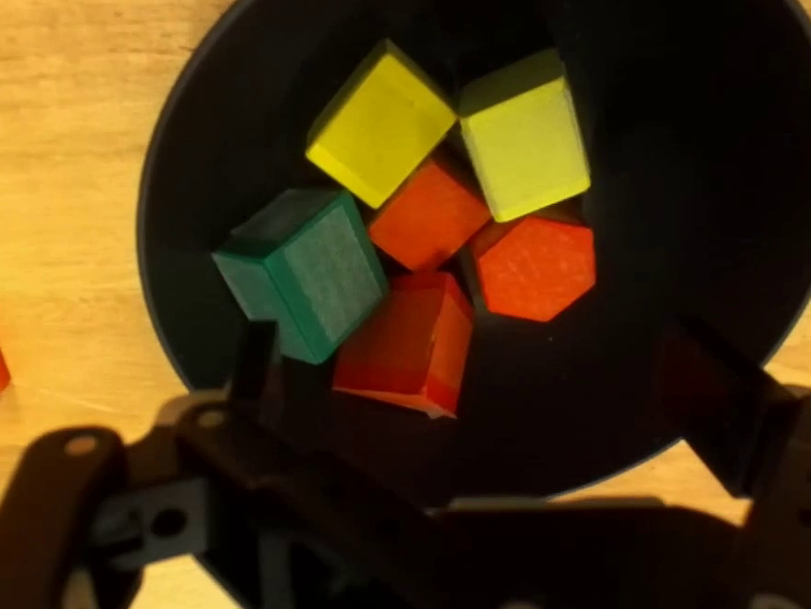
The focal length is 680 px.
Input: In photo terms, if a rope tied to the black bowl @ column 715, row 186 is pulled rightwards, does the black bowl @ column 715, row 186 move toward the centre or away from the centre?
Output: Away from the centre.
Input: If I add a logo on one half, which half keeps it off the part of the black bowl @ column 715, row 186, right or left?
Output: Left.
